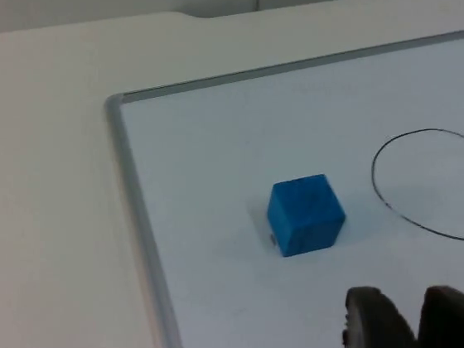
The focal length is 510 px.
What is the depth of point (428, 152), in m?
0.55
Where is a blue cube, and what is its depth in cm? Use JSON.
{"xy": [306, 215], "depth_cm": 42.7}
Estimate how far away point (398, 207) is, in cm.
50.0
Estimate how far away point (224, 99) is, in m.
0.60
